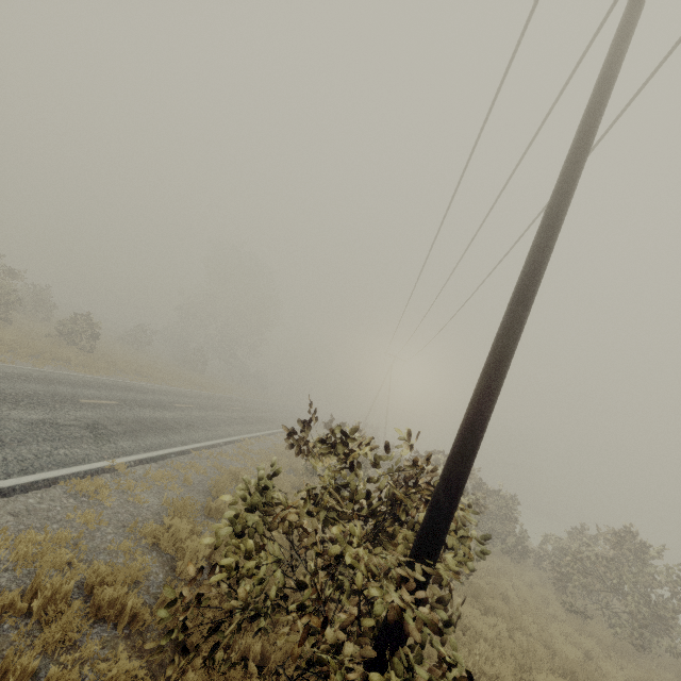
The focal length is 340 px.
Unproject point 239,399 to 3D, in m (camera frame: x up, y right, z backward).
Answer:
(-5.62, -9.57, -32.41)

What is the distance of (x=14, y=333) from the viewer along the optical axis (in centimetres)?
1722

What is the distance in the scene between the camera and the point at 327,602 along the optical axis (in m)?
4.01

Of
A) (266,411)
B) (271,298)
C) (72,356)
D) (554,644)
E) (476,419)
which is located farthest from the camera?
(271,298)

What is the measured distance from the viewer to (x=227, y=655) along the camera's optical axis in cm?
468

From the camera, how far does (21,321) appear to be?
22.3 metres

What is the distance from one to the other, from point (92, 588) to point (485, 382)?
574 cm

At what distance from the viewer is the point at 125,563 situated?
5.36 meters

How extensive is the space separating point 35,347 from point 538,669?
2131cm

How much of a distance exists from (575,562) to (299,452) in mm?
13157

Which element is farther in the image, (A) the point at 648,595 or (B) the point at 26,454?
(A) the point at 648,595

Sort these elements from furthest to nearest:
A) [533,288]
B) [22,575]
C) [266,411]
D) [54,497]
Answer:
[266,411] > [54,497] > [22,575] > [533,288]

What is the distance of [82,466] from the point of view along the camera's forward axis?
7.43 metres

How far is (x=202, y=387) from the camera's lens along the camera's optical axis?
97.8ft

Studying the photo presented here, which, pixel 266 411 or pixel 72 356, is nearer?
pixel 72 356

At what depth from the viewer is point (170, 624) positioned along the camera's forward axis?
4691mm

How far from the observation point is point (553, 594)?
13.3 meters

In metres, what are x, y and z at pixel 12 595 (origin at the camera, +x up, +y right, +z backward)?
(-2.88, -3.71, -3.85)

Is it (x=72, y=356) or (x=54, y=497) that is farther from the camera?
(x=72, y=356)
